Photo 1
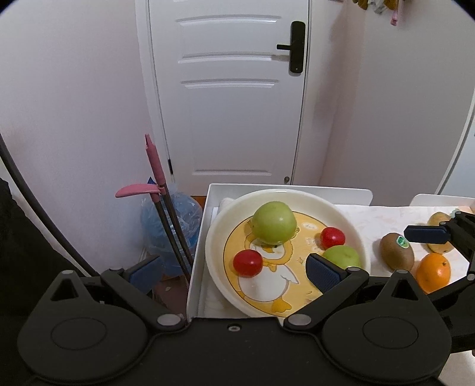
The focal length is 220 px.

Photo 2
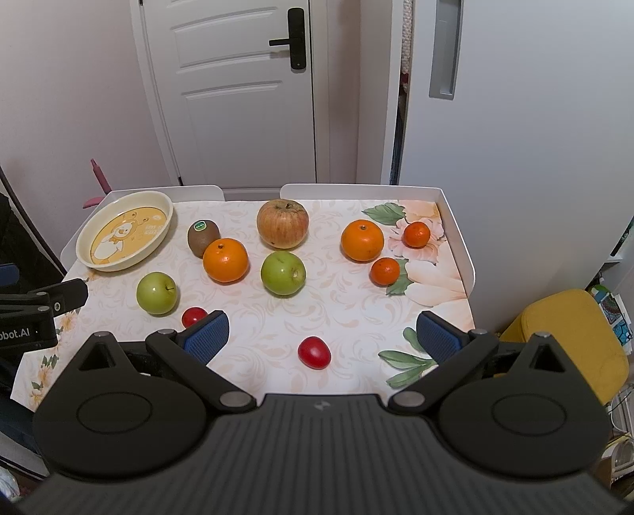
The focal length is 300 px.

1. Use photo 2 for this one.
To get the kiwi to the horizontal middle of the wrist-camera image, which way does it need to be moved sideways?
right
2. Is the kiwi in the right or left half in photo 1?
right
